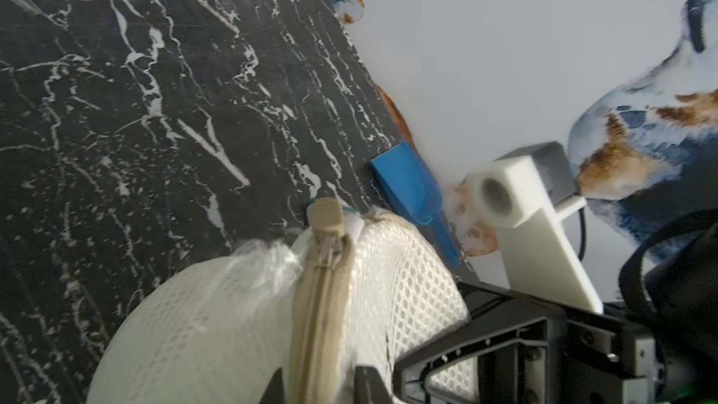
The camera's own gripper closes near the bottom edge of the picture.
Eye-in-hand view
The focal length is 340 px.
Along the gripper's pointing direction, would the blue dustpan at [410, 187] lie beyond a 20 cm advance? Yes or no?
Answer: Yes
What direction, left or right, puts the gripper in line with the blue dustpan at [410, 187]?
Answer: Right
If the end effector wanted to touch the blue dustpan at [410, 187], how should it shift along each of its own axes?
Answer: Right by 12.3 cm; down by 14.1 cm; forward by 40.6 cm
